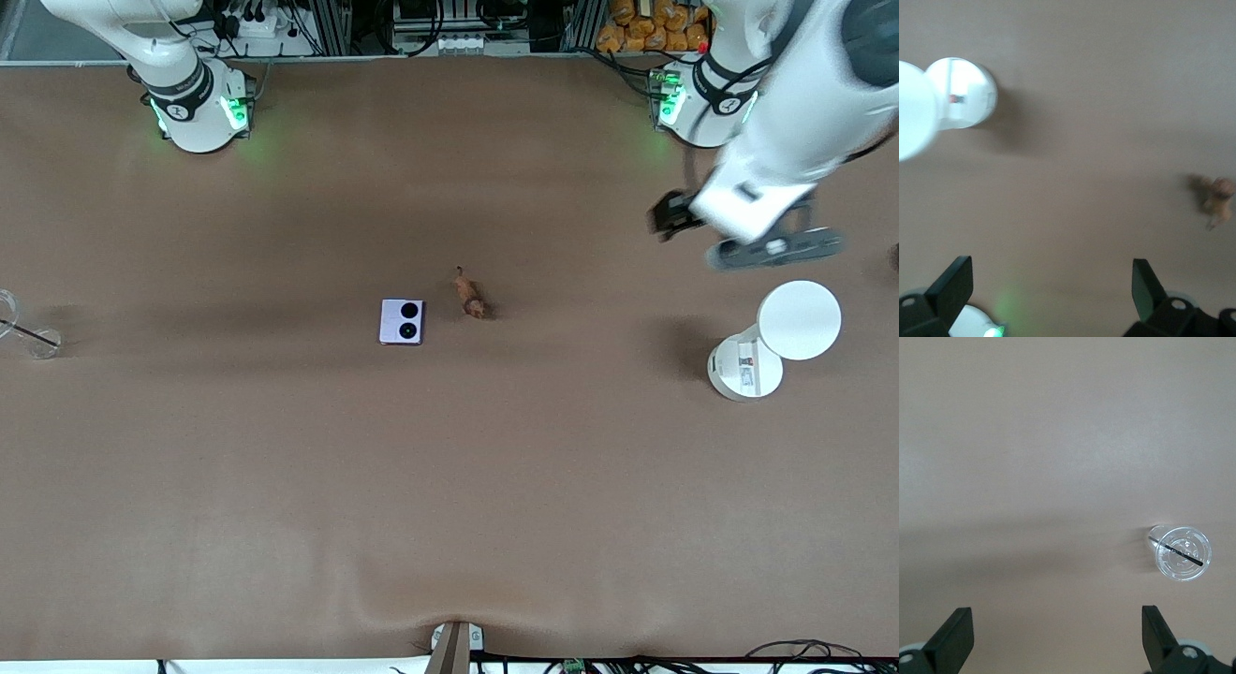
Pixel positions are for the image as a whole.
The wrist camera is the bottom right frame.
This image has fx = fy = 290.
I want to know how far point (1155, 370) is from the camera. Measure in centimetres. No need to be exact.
Around 60 centimetres
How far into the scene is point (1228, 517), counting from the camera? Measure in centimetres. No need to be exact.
Around 62 centimetres
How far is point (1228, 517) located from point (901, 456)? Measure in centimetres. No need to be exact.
Around 74 centimetres
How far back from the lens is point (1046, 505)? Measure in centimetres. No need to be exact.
Around 64 centimetres
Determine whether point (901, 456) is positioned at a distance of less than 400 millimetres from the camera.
No
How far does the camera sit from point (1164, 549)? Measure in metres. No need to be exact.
Around 0.52 metres
